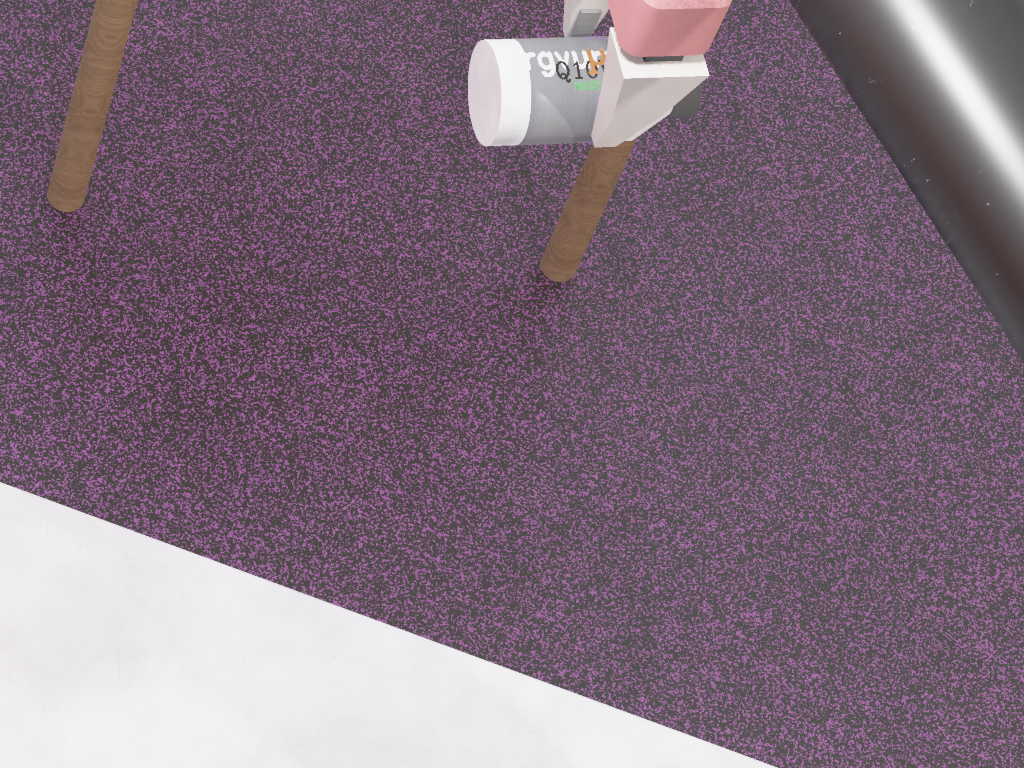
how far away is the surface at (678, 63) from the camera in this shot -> It's 1.79 meters away.
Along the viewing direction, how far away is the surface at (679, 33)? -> It's 1.76 meters away.
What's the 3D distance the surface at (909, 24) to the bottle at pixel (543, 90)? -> About 0.33 meters.
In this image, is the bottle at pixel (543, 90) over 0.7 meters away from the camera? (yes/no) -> Yes
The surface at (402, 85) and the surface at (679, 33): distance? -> About 1.26 meters apart.
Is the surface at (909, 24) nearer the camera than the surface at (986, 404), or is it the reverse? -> The surface at (909, 24).
